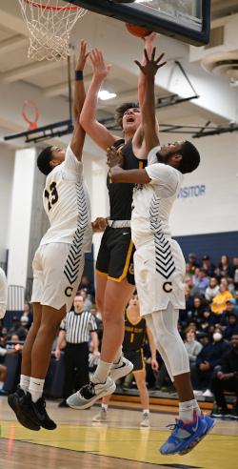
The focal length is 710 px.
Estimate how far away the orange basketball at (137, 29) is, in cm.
607.8
